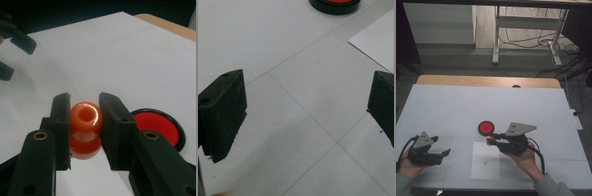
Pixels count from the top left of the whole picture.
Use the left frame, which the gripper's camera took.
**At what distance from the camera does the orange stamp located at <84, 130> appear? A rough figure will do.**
Depth: 9 centimetres.

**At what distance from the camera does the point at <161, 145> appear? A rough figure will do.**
Depth: 7 centimetres.

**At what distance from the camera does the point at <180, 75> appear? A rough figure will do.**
Depth: 33 centimetres.

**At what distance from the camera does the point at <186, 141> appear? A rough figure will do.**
Depth: 23 centimetres.

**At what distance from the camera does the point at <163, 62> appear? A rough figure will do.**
Depth: 36 centimetres.

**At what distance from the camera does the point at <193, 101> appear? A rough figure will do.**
Depth: 28 centimetres.

